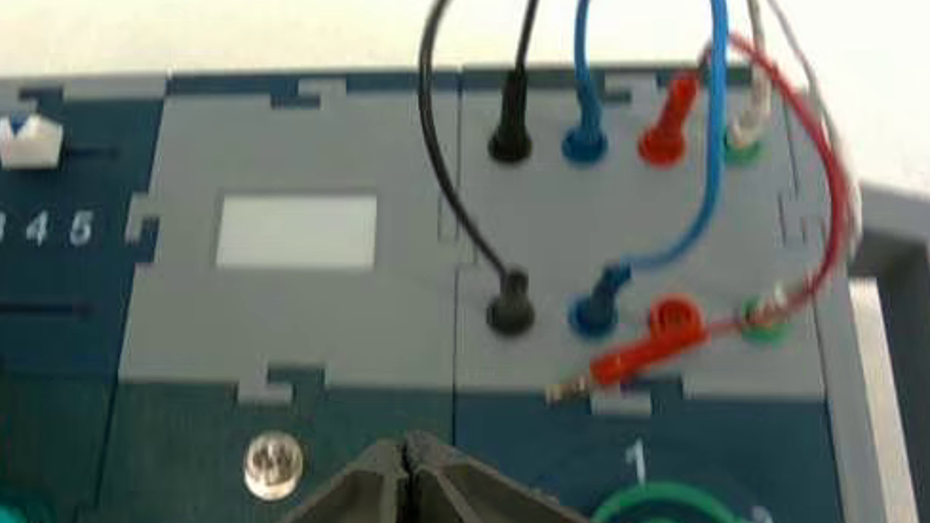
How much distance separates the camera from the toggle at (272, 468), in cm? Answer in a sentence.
The estimated depth of the toggle at (272, 468) from the camera is 22.2cm.
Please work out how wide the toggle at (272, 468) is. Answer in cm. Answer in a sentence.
A grasp on the toggle at (272, 468) requires a jaw opening of about 1.7cm.
